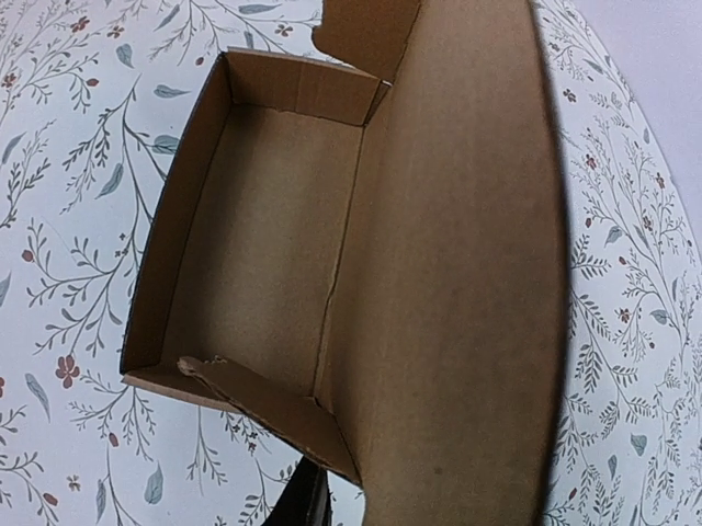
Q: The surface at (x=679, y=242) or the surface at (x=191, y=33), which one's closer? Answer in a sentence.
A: Comparing the surface at (x=191, y=33) and the surface at (x=679, y=242), the smaller distance from the camera belongs to the surface at (x=191, y=33).
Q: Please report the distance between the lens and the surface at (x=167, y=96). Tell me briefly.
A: The depth of the surface at (x=167, y=96) is 8.5 inches.
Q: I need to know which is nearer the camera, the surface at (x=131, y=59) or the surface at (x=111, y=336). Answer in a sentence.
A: Comparing the surface at (x=131, y=59) with the surface at (x=111, y=336), the nearer to the camera is the surface at (x=111, y=336).
